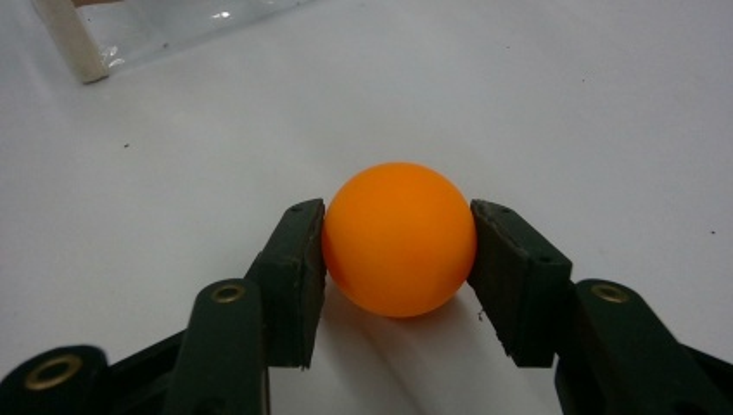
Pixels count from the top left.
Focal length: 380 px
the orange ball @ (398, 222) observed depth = 0.072 metres
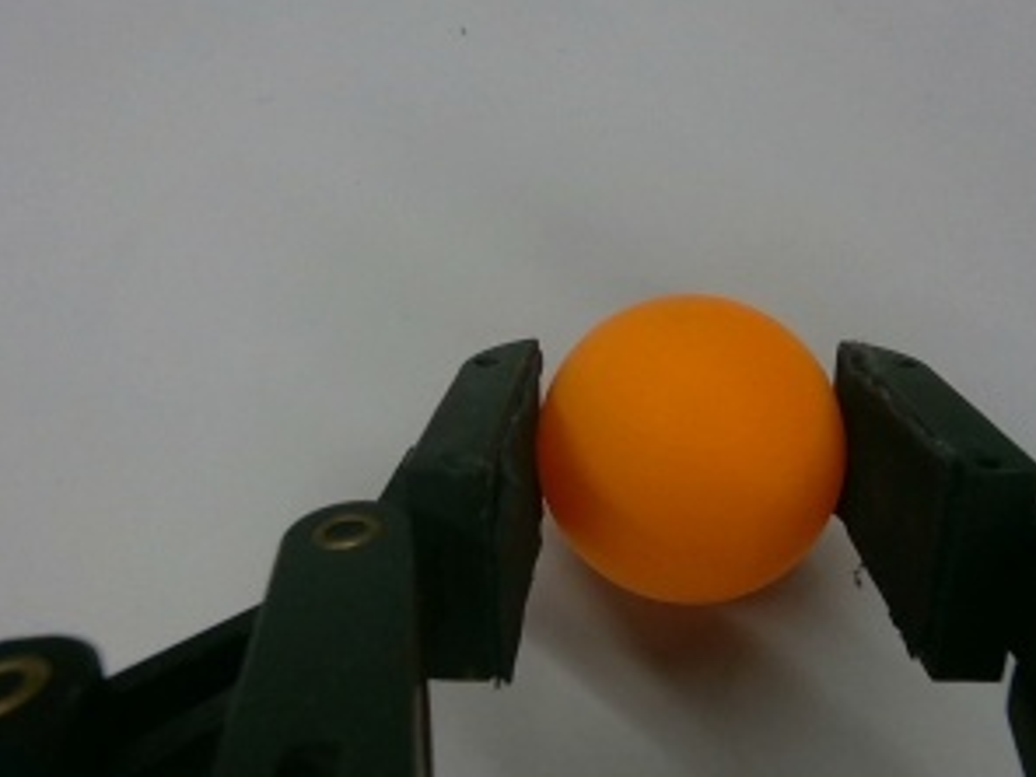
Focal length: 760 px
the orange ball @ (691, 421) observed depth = 0.077 metres
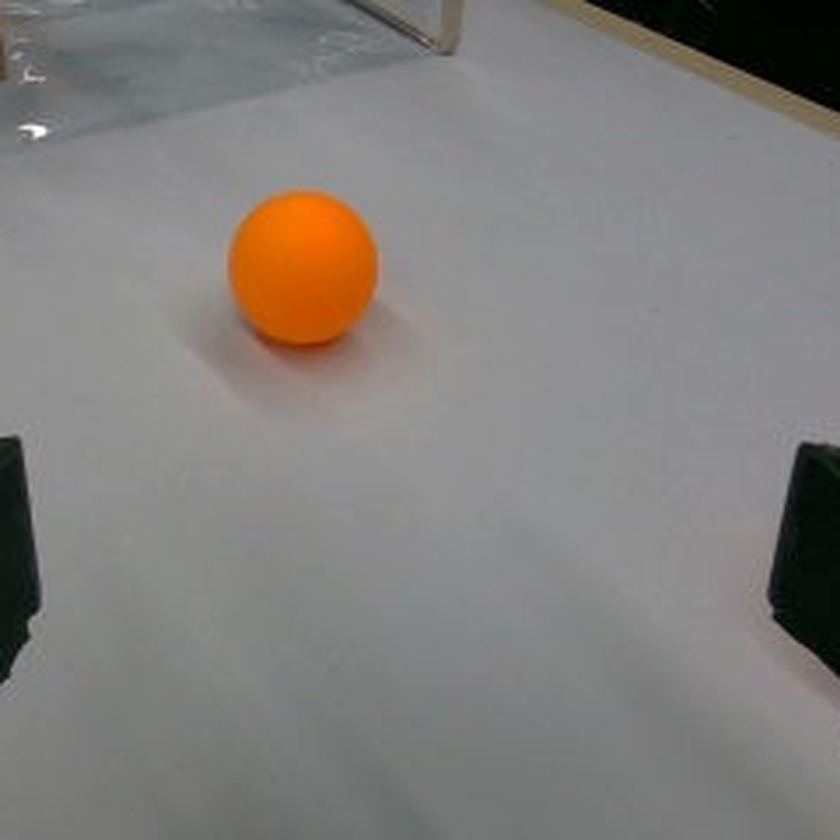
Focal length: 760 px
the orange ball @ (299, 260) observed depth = 0.189 metres
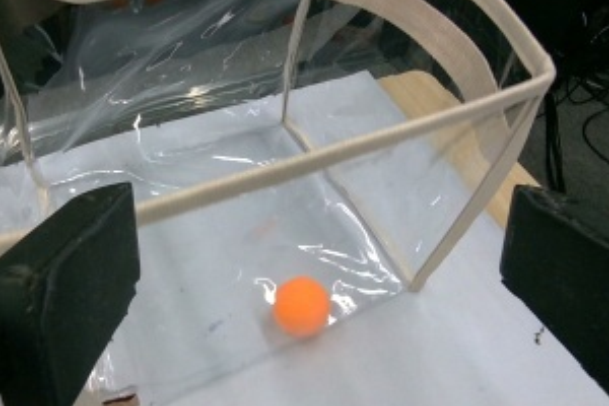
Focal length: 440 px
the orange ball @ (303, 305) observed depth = 0.303 metres
